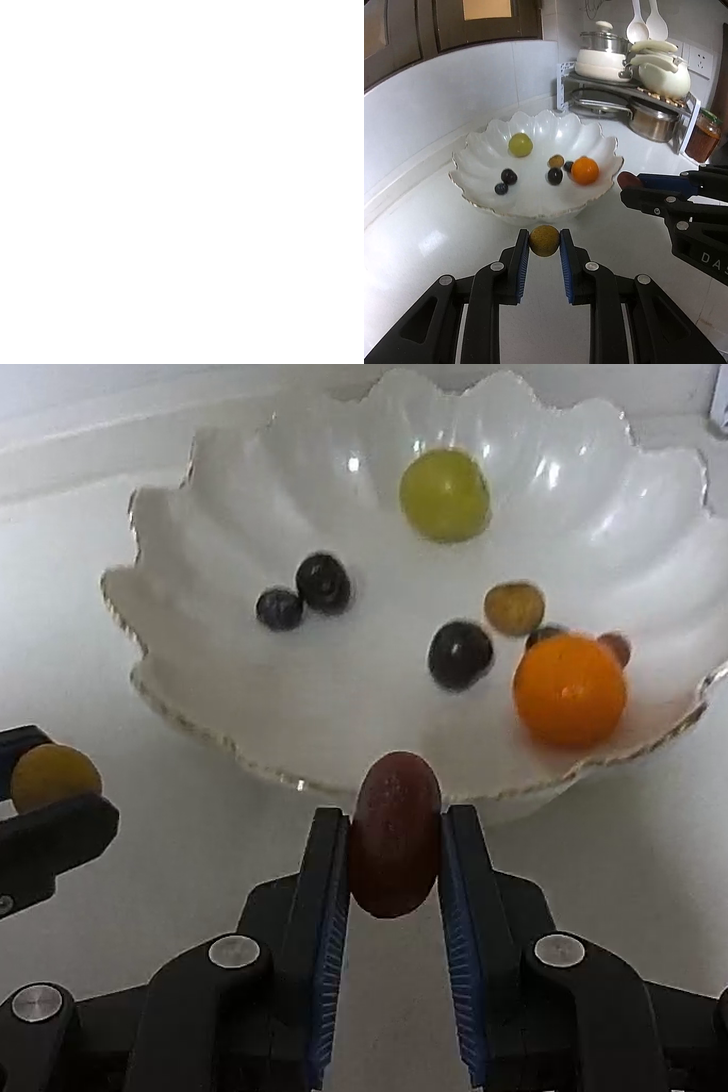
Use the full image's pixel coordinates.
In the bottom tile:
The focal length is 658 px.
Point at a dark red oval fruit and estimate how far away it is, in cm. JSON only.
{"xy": [395, 834], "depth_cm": 11.5}
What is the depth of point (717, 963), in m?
0.197
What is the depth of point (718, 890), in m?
0.216
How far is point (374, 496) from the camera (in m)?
0.369
